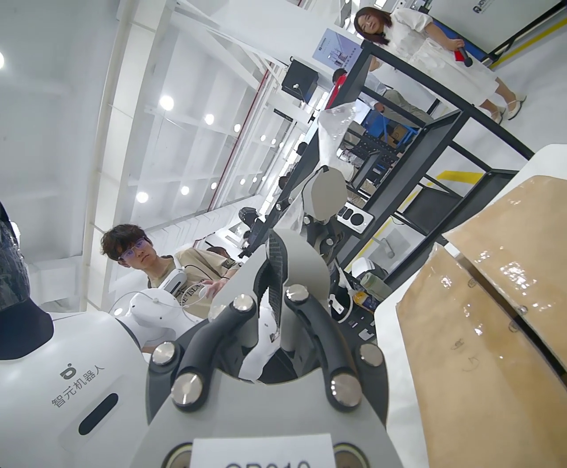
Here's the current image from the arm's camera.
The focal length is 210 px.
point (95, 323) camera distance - 39.7 cm
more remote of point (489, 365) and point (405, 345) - Point (405, 345)
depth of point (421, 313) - 26.4 cm
